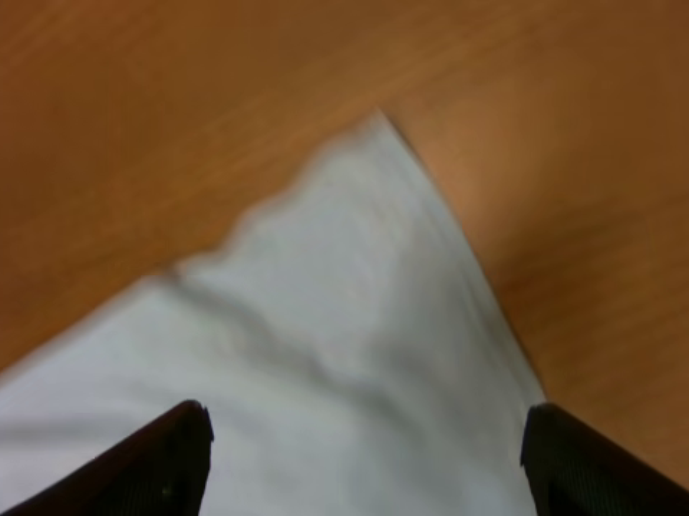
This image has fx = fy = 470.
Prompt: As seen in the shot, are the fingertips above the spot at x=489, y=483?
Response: Yes.

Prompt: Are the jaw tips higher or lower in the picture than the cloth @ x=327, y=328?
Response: The jaw tips are lower in the picture.

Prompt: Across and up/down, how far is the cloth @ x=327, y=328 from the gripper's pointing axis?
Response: The gripper should go 20mm to the left and 59mm down.

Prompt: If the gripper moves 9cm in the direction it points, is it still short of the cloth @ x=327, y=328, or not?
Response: Yes.

